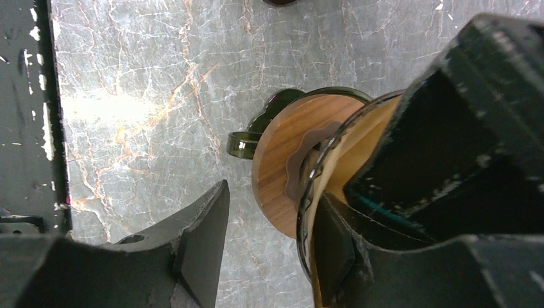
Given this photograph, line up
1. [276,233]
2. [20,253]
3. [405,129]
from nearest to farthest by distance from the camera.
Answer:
[20,253] < [405,129] < [276,233]

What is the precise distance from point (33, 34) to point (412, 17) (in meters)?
0.320

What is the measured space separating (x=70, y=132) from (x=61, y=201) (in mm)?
62

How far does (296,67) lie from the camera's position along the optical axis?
0.254 metres

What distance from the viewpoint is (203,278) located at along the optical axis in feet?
0.291

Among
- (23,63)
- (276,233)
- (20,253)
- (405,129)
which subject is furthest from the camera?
(276,233)

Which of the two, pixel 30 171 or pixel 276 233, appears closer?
pixel 30 171

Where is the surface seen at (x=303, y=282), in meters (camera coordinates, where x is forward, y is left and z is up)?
(0.337, -0.040, -0.156)

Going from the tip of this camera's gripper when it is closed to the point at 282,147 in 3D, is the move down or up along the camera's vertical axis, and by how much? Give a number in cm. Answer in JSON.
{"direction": "up", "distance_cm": 2.1}

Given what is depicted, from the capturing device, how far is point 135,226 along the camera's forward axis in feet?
0.853

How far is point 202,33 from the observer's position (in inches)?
8.86

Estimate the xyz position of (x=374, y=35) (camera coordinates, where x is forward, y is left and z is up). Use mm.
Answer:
(264, -99, 114)

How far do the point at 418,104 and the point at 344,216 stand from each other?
0.139ft

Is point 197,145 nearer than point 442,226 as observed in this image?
No

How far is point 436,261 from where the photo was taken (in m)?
0.039

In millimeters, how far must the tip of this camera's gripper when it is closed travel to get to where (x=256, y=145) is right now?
47

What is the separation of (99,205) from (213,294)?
191 millimetres

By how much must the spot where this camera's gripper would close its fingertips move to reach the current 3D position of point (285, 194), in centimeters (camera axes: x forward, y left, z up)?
(3.0, -1.1, -0.9)

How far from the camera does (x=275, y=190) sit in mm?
178

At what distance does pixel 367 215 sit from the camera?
11.1 cm

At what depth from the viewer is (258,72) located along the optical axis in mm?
246

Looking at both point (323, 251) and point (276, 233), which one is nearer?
point (323, 251)

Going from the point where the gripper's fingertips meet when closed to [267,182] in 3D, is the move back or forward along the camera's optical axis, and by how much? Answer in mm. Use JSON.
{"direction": "forward", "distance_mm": 27}

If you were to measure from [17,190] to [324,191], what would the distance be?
0.252 m

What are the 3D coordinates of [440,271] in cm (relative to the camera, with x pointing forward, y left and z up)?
(3.8, -2.3, -1.6)

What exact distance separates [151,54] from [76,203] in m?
0.145

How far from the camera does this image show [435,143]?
2.87 inches
